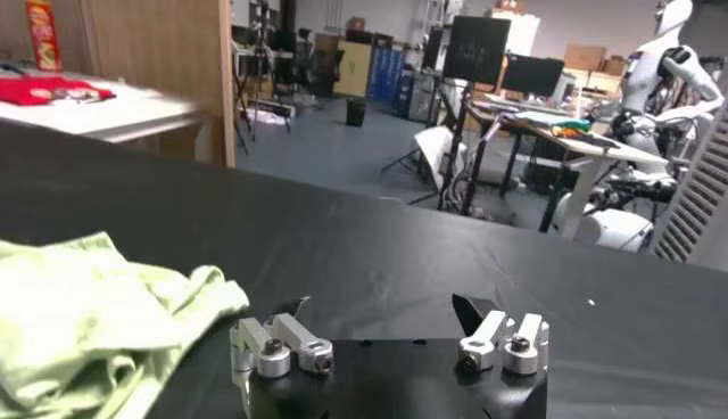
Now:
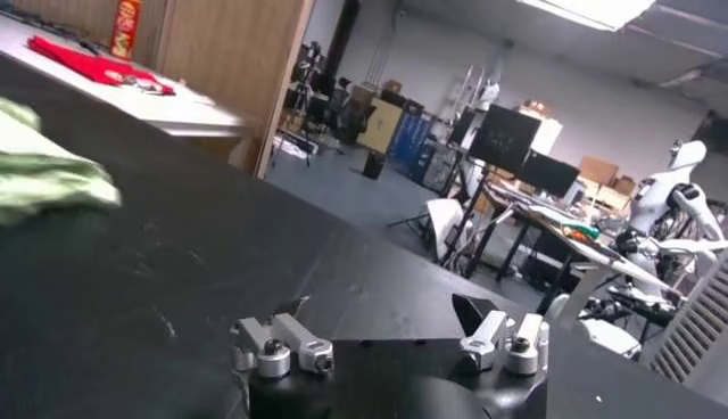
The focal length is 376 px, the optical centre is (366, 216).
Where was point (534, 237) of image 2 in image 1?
[530, 143]
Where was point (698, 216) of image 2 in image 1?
[693, 79]
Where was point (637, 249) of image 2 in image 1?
[634, 130]
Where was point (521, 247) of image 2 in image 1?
[519, 157]
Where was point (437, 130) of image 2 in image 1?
[412, 58]
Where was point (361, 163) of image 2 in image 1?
[342, 113]
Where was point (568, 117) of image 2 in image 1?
[543, 8]
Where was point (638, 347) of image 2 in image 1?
[650, 226]
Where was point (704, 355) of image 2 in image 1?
[709, 222]
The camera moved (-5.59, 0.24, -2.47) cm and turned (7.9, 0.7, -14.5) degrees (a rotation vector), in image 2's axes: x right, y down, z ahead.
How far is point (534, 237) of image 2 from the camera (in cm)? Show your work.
Same point in image 1: (530, 143)
Lens distortion: small
Corrected for the turn = (530, 143) rotated by (-7.9, -0.7, 14.5) degrees = (529, 237)
Disparity in x = 529 - 534 = -5 px, too small to triangulate
Depth: about 398.7 cm
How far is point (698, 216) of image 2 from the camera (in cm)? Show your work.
Same point in image 1: (693, 79)
Lens distortion: small
Corrected for the turn = (693, 79) rotated by (-7.9, -0.7, 14.5) degrees = (694, 217)
Disparity in x = 694 - 698 = -4 px, too small to triangulate
Depth: about 210.9 cm
